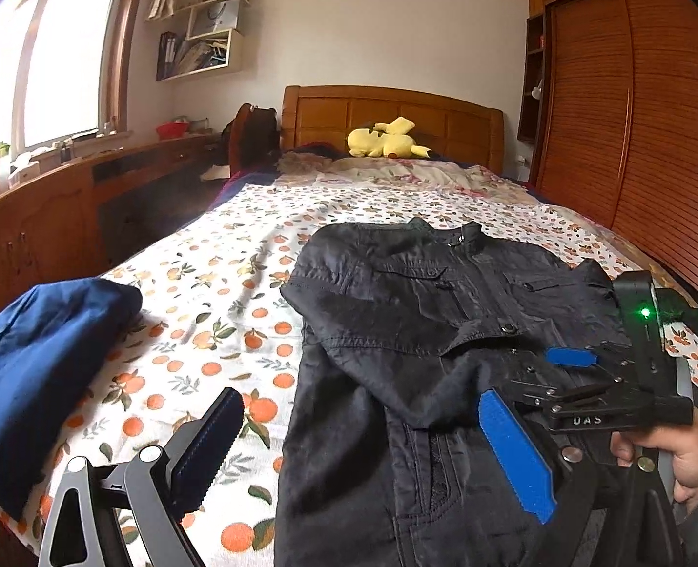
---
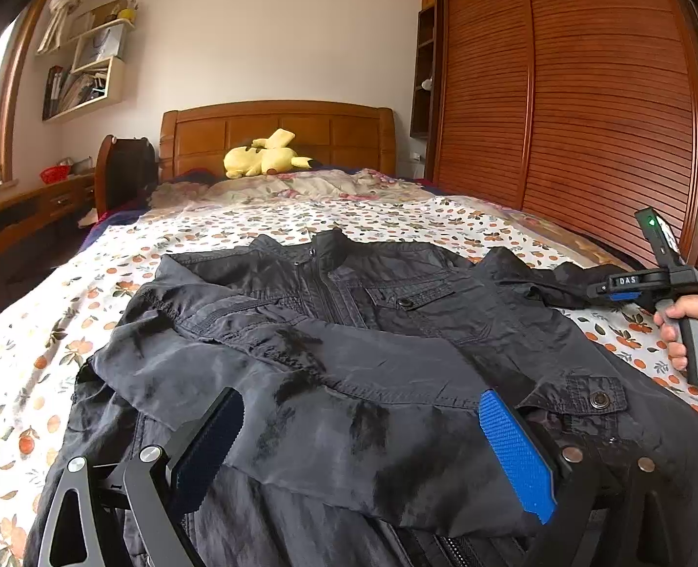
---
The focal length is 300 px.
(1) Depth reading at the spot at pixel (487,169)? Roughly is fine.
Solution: Approximately 119 centimeters.
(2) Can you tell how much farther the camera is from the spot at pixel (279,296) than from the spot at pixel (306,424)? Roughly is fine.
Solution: Depth difference is 20 centimeters.
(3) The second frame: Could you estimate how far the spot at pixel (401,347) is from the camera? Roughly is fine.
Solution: About 24 centimeters from the camera.
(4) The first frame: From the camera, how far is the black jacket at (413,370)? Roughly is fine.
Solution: Maybe 26 centimeters.
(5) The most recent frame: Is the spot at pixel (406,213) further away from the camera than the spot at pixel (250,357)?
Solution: Yes
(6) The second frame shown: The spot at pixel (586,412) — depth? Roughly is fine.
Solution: Looks like 15 centimeters.
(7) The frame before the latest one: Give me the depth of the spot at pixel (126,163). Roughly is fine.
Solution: 95 centimeters.
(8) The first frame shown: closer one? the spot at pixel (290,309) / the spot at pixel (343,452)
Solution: Should be the spot at pixel (343,452).
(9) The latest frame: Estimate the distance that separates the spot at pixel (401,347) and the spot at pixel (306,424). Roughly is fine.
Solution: Best guess: 11 centimeters.
